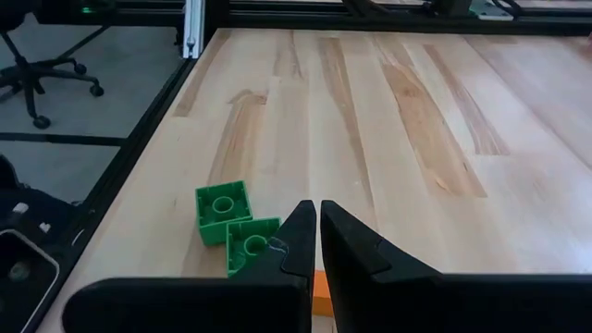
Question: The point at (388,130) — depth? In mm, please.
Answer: Approx. 280mm

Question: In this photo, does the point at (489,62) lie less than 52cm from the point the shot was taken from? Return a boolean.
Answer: True

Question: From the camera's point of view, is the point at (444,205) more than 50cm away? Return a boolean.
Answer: False

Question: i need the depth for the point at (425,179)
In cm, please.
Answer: Approx. 23.5cm

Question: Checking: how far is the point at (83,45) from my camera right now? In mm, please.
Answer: Approx. 2426mm

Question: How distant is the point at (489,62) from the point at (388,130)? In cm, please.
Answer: Approx. 22.8cm

